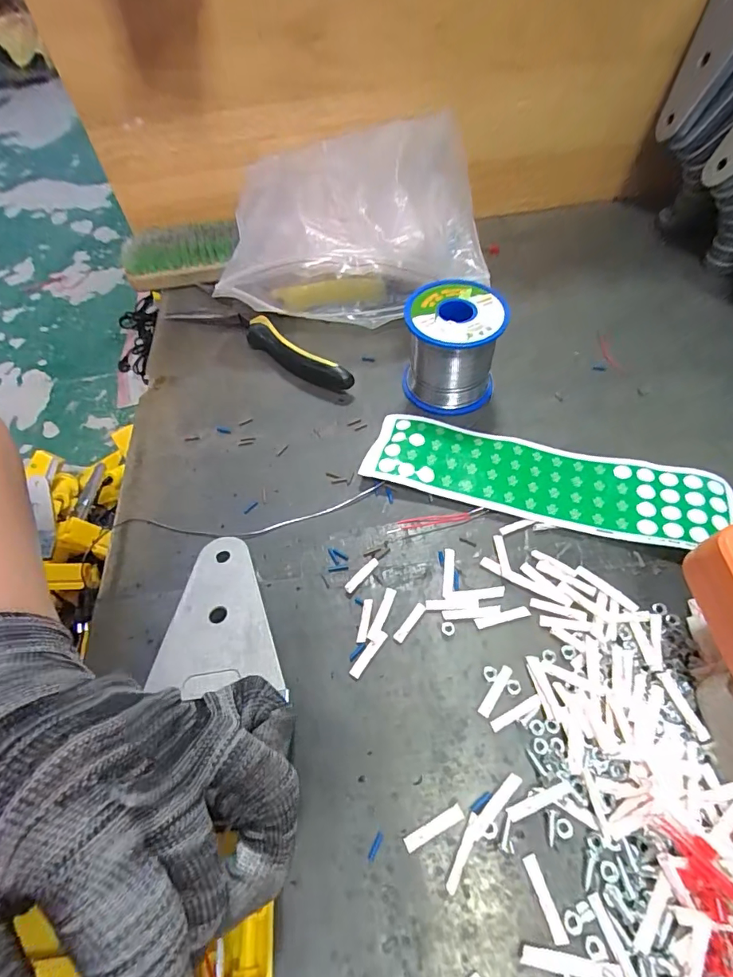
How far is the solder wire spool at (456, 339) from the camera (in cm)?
32.7
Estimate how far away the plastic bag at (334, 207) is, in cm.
38.4
